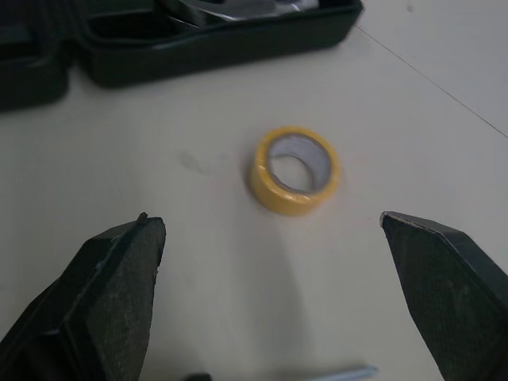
- the yellow tape roll at (300, 143) breadth (millimeters): 44
